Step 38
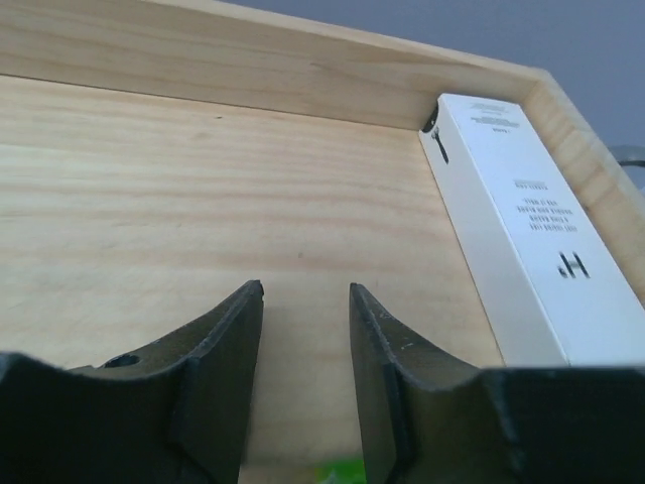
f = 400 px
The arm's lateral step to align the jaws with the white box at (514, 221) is 9.6 centimetres right.
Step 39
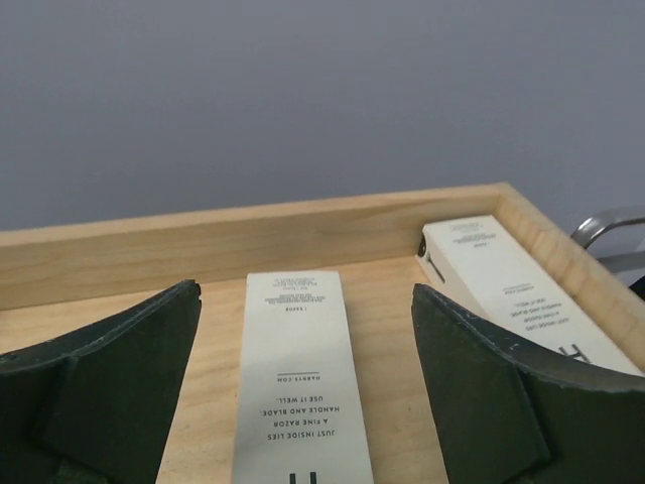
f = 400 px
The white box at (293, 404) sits 6.0 centimetres from the gripper's fingertips.
